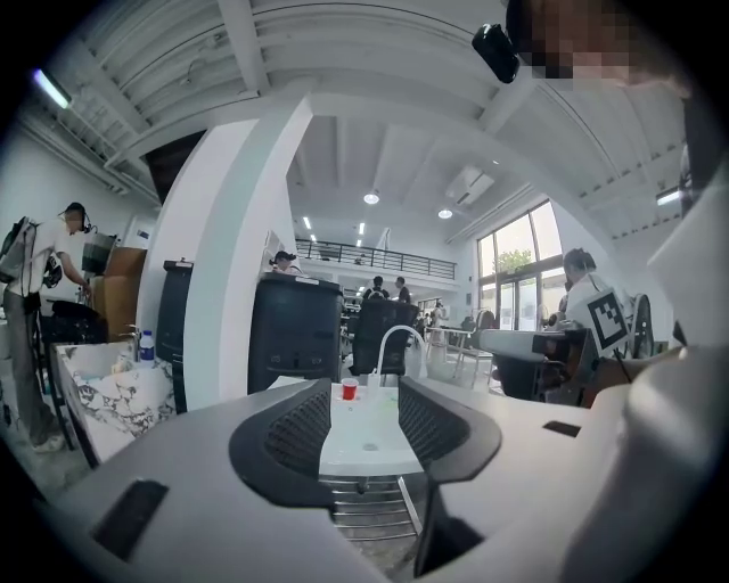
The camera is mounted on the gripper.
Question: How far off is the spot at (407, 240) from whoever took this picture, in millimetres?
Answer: 6474 mm

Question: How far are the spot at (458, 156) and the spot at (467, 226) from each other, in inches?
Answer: 98.1 in

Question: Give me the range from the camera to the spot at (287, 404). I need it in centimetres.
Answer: 7.5 cm

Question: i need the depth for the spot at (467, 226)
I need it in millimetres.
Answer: 5363 mm

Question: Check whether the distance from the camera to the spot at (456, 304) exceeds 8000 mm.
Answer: no

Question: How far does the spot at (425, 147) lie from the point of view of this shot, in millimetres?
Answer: 3667 mm

